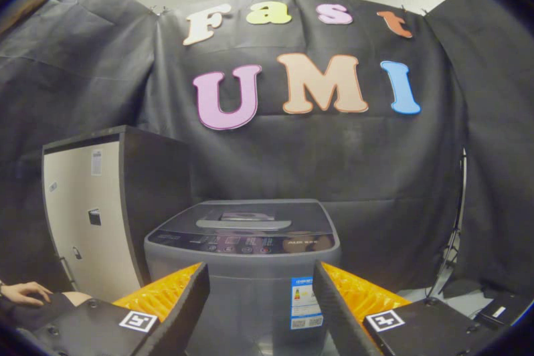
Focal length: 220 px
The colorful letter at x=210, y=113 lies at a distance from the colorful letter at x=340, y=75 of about 55.3cm.
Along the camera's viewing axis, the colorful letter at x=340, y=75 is 73.5cm out.
